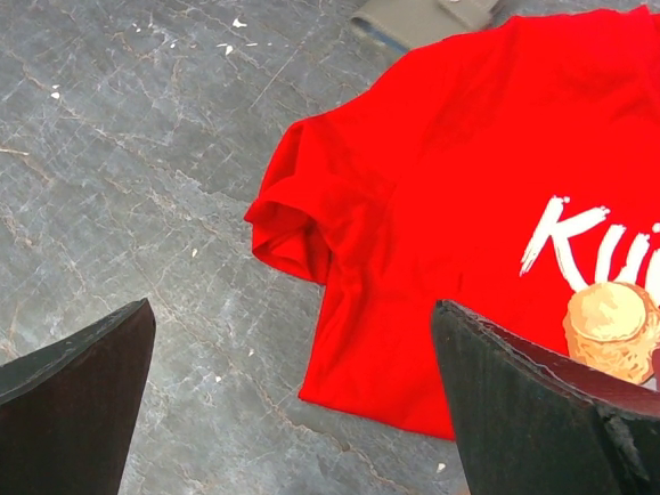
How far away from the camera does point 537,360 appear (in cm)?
9.7

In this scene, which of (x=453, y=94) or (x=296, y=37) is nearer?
(x=453, y=94)

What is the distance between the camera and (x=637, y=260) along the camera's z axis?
31.3 cm

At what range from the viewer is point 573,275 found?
309 millimetres

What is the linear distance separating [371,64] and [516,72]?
0.099m

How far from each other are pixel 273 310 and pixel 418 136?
0.144 m

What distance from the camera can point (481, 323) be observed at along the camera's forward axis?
0.121 m

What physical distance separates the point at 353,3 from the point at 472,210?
0.618 feet

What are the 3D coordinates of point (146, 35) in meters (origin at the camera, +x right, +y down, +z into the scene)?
(-0.138, -0.159, 0.362)

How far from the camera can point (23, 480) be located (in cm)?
7.5

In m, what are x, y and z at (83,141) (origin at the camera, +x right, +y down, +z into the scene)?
(-0.170, -0.073, 0.329)

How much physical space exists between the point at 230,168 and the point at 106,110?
102mm

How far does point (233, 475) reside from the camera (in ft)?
0.866

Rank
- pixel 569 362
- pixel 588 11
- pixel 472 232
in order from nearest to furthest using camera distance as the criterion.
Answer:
pixel 569 362 → pixel 472 232 → pixel 588 11

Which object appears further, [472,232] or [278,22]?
[278,22]

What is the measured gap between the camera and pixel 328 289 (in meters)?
0.296

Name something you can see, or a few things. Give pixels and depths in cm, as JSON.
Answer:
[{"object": "card holder", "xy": [431, 8], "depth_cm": 38.0}]

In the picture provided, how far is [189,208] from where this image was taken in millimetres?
316
